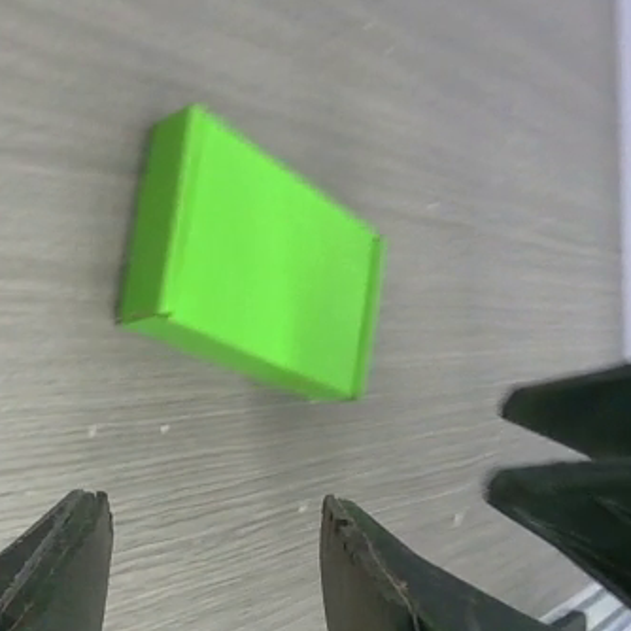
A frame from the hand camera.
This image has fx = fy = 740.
How far should I advance the hand so its fingertips are level with the box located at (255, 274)? Answer: Around 0.151 m forward.
How far across, left or right, is the box from the jaws? Answer: 0.015 m to the right, approximately.
